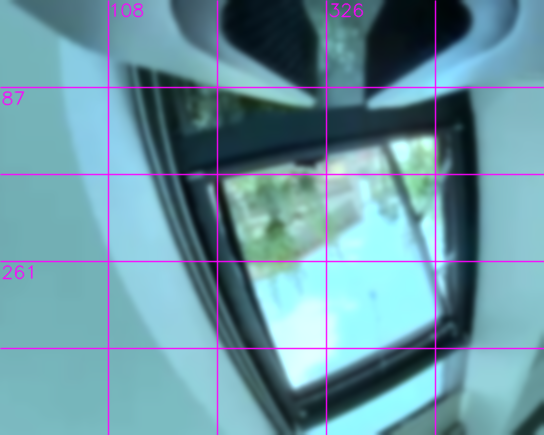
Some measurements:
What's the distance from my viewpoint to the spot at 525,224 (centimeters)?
approximately 41.1 cm
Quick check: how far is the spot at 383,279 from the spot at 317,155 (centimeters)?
approximately 52.9 cm
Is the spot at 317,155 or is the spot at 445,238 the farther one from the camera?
the spot at 445,238
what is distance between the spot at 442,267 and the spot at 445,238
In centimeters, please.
approximately 12.9 cm
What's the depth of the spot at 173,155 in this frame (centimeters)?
approximately 48.2 cm
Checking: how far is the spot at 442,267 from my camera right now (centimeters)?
approximately 77.5 cm
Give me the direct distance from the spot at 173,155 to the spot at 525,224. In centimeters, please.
approximately 81.2 cm
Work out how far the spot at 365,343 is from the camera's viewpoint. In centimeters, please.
approximately 81.1 cm
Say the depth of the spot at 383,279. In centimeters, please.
approximately 79.2 cm
